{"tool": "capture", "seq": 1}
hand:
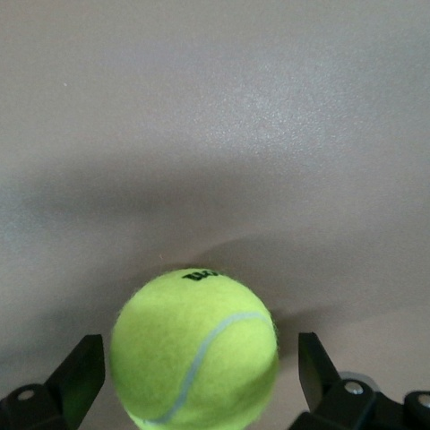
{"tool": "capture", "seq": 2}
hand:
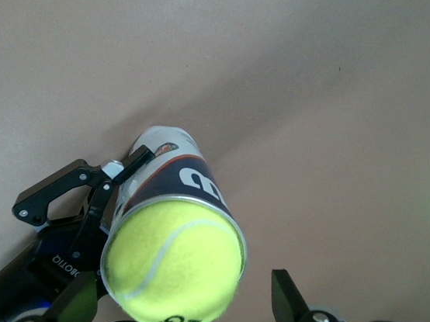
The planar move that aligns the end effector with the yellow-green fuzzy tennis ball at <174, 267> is 0.3 cm left and 1.6 cm up.
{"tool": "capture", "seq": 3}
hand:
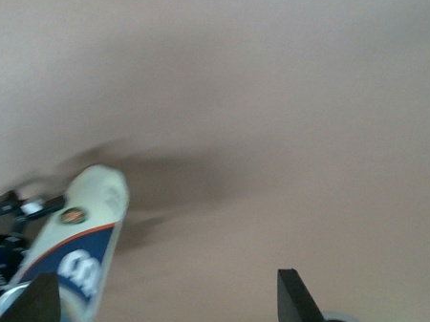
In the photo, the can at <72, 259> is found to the left of the gripper.
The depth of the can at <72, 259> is 31.3 cm.
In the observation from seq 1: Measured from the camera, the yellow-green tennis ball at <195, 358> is 11.9 cm away.
